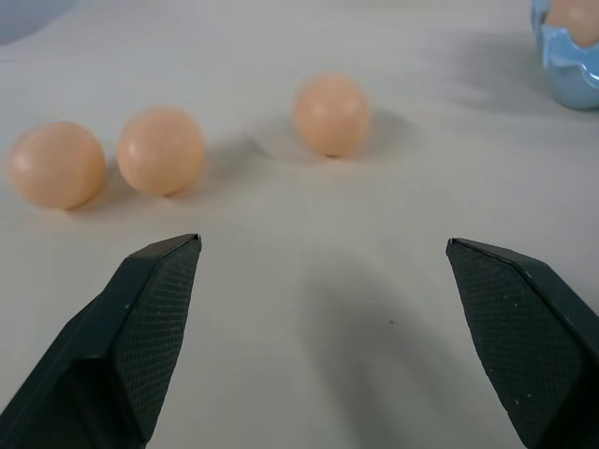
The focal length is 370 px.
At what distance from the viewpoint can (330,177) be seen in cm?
18.4

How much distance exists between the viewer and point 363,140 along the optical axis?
204mm

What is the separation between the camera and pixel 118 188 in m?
0.191

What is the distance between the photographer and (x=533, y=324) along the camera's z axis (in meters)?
0.068

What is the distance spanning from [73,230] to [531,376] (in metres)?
0.184

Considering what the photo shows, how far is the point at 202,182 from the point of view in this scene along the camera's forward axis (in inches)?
7.41

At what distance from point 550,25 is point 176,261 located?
246 millimetres

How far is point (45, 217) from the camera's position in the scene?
18.2 cm

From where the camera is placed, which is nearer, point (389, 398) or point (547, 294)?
point (547, 294)

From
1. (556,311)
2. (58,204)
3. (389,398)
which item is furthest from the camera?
(58,204)

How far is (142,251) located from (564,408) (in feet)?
0.281

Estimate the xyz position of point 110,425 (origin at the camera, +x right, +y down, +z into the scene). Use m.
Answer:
(-0.032, 0.034, 0.062)

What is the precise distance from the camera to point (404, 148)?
0.196 meters

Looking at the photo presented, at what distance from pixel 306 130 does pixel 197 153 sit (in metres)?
0.056

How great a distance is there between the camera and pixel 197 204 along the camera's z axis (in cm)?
17.7

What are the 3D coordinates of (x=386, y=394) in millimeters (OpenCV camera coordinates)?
(25, 49, 106)

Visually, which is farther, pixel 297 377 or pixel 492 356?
pixel 297 377

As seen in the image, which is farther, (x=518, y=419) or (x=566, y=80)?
(x=566, y=80)

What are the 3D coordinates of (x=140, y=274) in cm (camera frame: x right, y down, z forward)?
(-3.0, 0.9, 7.1)

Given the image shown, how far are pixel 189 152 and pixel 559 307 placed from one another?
156 mm

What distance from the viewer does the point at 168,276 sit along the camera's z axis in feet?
0.262

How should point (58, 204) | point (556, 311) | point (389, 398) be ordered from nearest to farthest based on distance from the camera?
point (556, 311), point (389, 398), point (58, 204)
